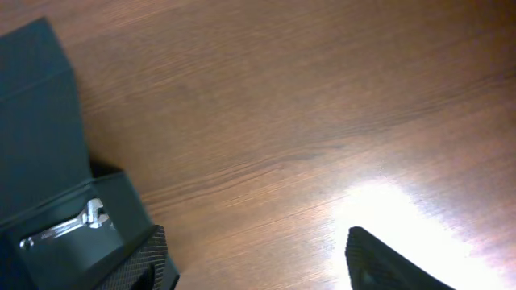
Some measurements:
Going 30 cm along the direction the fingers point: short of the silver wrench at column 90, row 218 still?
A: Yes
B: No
B
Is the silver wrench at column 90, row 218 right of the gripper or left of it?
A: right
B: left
B
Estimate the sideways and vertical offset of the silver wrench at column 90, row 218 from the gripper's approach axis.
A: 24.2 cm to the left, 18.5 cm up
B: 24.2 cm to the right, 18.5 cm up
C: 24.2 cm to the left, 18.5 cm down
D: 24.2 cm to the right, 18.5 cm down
C
